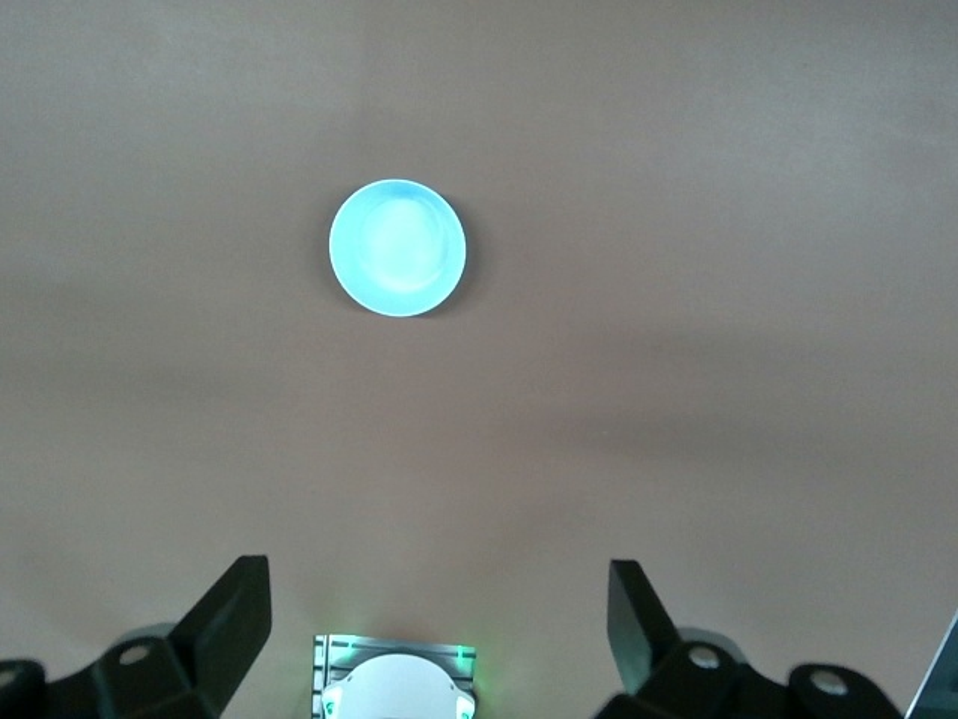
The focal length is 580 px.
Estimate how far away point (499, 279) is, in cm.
56.3
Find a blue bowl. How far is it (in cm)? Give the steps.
Pixel: (397, 238)
Opposite edges: (397, 180), (397, 315)
Span in the image = 315 - 180 = 135 px
Physical span ≈ 12.1 cm
Depth = focal length · physical span / span in the image = 580 · 12.1 / 135 = 52.0 cm
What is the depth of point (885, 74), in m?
0.514
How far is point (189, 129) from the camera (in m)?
0.515
